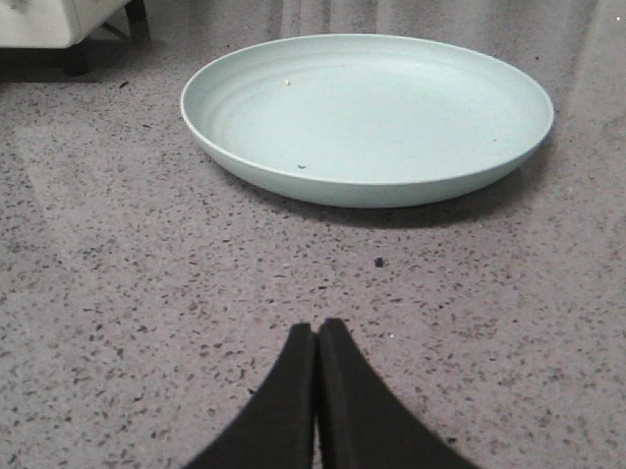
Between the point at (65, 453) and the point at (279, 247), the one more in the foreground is the point at (65, 453).
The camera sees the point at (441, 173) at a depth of 10 inches.
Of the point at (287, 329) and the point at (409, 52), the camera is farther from the point at (409, 52).
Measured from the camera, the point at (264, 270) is 8 inches away.
